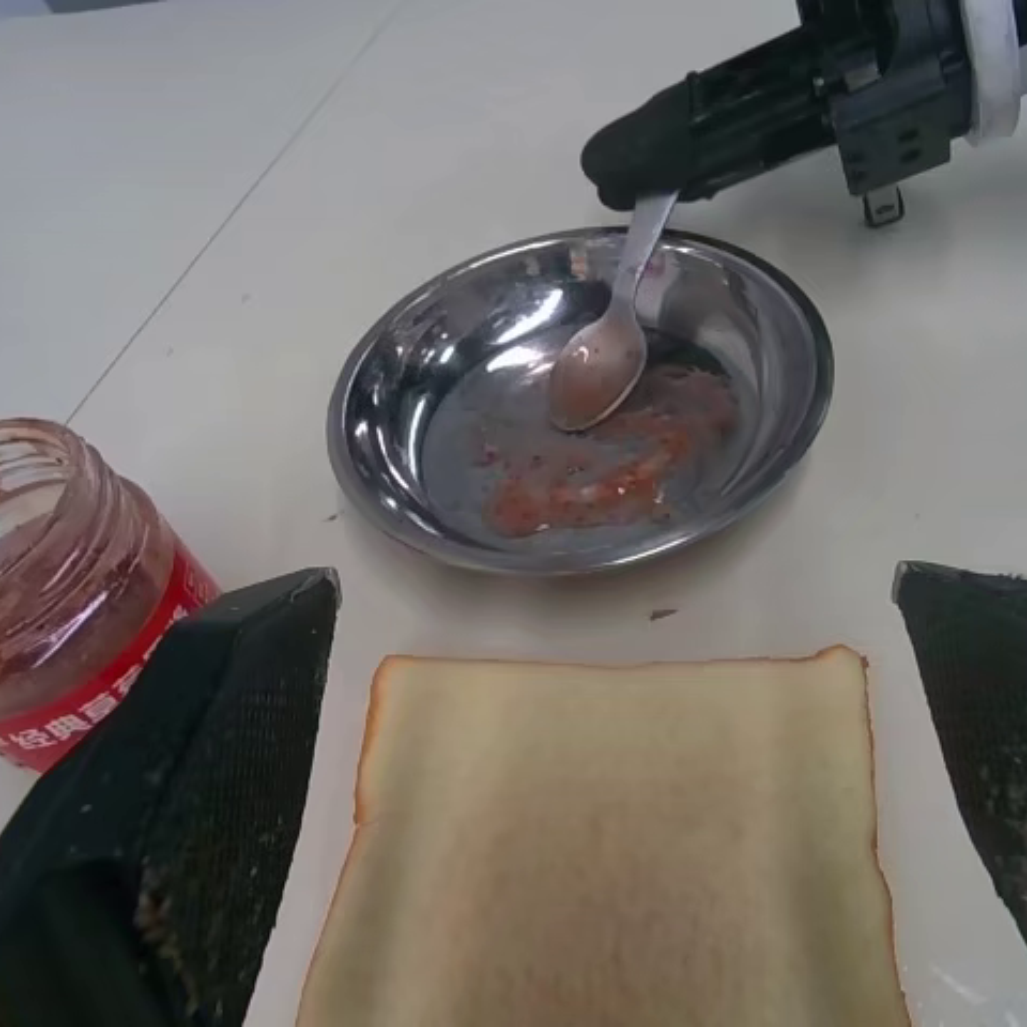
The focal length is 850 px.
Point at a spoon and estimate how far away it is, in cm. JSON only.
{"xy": [600, 364], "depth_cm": 25.6}
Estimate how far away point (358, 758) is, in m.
0.196
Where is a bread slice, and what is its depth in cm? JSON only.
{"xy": [595, 846], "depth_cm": 16.3}
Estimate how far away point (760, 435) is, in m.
0.232
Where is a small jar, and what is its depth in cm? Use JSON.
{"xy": [28, 578], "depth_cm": 14.4}
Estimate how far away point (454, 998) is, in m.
0.148
